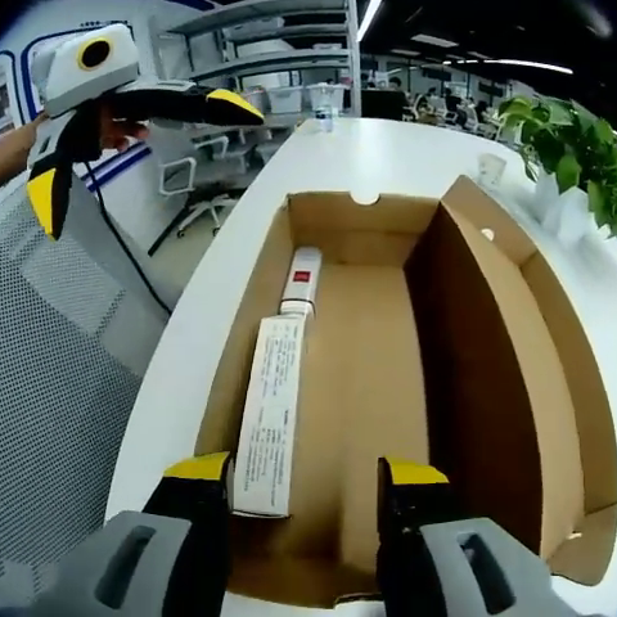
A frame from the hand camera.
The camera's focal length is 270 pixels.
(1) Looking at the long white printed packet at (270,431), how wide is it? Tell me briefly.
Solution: Best guess: 2.8 centimetres.
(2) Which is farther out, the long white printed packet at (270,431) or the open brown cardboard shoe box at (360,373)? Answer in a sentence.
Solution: The open brown cardboard shoe box sits farther back.
